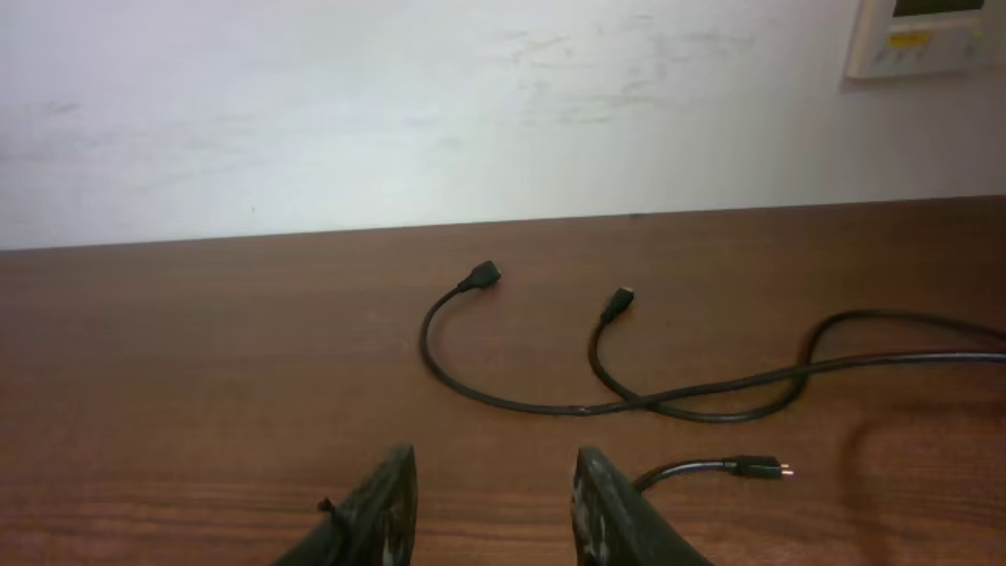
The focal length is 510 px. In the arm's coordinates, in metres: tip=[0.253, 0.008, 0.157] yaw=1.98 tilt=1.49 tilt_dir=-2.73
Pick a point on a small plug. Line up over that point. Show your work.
Small plug: pixel (748, 466)
Spot straight below the gripper: below the picture
Error right in the picture ≈ 0.126 m
Error up in the picture ≈ 0.134 m
Picture right, in the arm's axes = (cos(yaw), sin(yaw)) = (cos(1.98), sin(1.98)) = (-0.398, 0.917)
Picture up, in the arm's axes = (-sin(yaw), cos(yaw)) = (-0.917, -0.398)
Move = error right × picture right + error up × picture up = 0.126 × (-0.398, 0.917) + 0.134 × (-0.917, -0.398) = (-0.173, 0.062) m
Goal = tip + move = (0.253, 0.008) + (-0.173, 0.062) = (0.080, 0.070) m
Length of the move = √((-0.173)² + 0.062²) = 0.184 m
Lined up to begin with (within 0.02 m)? 0.184 ≥ 0.02, so no
